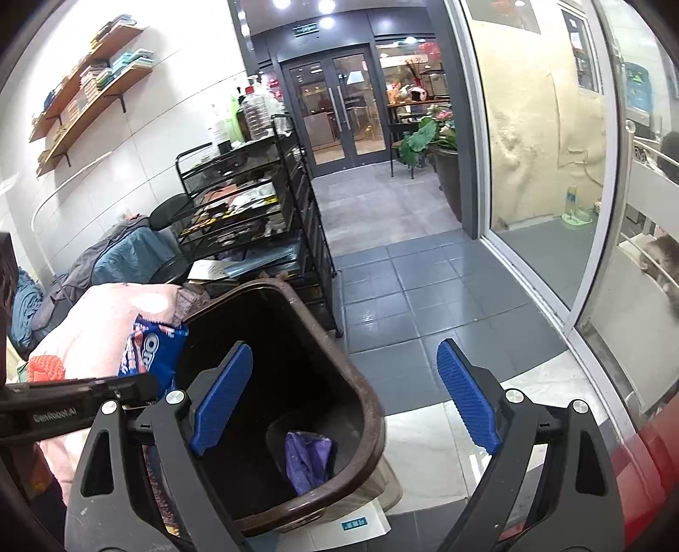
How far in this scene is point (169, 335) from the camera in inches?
6.37

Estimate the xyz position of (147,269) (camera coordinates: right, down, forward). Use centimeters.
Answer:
(-95.0, -2.3, 100.1)

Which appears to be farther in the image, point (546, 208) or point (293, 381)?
point (546, 208)

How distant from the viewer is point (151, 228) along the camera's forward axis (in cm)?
109.2

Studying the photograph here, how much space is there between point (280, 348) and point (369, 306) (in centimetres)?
86.0

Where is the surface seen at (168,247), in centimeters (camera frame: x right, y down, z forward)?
(-95.9, -14.6, 118.3)

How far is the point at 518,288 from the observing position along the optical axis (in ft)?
3.37

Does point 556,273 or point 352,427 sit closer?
point 352,427

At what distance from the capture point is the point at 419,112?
10.875 feet

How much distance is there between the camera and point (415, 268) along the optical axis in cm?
138.5

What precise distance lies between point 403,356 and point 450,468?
477mm

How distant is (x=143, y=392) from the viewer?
4.64 inches

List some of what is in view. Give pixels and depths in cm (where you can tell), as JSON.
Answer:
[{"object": "purple crumpled bag", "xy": [308, 460], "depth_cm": 34.9}, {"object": "white scale", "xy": [361, 524]}]

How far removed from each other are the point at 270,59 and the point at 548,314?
4671mm

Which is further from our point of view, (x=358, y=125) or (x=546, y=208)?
(x=358, y=125)

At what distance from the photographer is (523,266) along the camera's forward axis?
3.458ft

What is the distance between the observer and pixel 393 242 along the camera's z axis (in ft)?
5.96

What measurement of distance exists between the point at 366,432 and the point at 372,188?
9.921 feet
